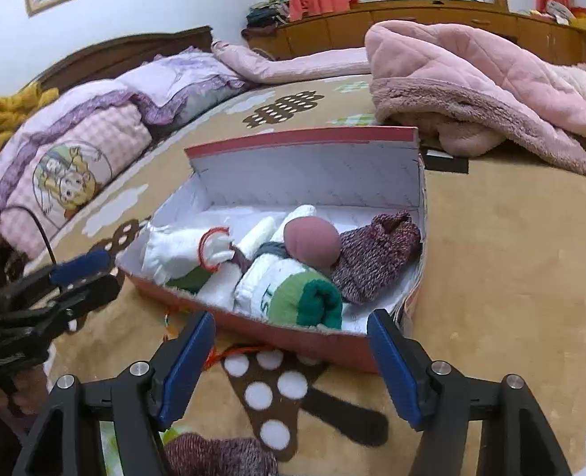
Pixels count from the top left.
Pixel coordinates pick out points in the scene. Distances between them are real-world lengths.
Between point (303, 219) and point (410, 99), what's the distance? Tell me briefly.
The Euclidean distance from point (303, 219) to point (410, 99) measures 250 mm.

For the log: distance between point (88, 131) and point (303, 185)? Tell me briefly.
Point (88, 131) and point (303, 185) sit about 753 mm from each other.

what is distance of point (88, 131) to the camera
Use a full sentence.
Seen from the camera, point (88, 131) lies at a depth of 613 mm.

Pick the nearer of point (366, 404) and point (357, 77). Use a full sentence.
Weighing point (366, 404) against point (357, 77) for camera distance, the nearer is point (366, 404).

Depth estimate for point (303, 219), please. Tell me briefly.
Along the camera's viewing axis, point (303, 219) is 211 mm out.

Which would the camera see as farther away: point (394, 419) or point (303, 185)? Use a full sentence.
Measured from the camera, the farther of point (394, 419) and point (303, 185) is point (303, 185).

